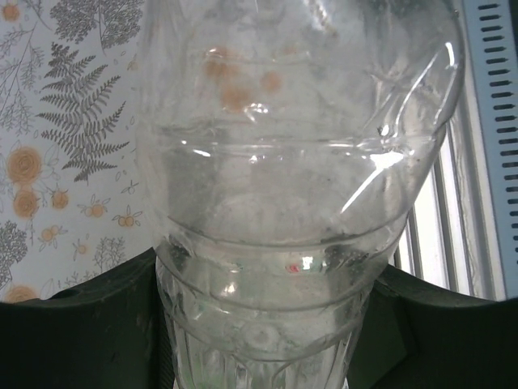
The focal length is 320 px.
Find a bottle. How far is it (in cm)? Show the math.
Pixel: (320, 127)
Opposite edges: (144, 194), (416, 194)
Apparent size = 416 − 144 = 272 px
Real size ≈ 26.4 cm
Depth = focal length × real size ÷ apparent size = 320 × 26.4 ÷ 272 = 31.1 cm
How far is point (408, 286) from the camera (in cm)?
8.2
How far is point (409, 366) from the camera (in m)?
0.072
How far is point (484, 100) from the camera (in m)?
0.297
